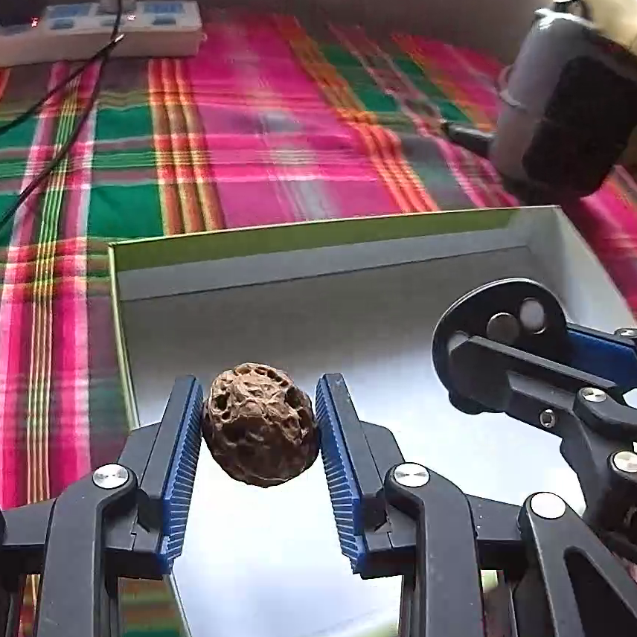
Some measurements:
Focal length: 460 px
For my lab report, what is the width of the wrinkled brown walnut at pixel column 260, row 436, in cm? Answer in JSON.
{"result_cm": 2.7}
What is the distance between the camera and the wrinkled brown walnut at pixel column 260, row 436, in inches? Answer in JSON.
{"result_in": 4.0}
